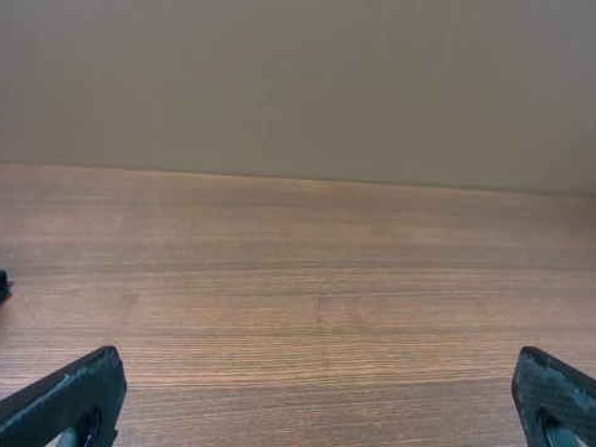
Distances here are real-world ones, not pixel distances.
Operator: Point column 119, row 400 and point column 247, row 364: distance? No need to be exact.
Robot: 23cm
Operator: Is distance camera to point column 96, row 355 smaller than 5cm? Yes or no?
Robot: No
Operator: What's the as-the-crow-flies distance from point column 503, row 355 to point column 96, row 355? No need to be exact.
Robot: 35cm
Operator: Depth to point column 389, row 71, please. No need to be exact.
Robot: 56cm
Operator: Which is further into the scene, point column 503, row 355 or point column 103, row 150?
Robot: Point column 103, row 150
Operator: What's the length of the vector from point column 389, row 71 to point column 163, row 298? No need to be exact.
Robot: 42cm
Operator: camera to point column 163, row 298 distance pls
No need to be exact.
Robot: 37cm
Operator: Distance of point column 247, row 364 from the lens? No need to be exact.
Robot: 31cm
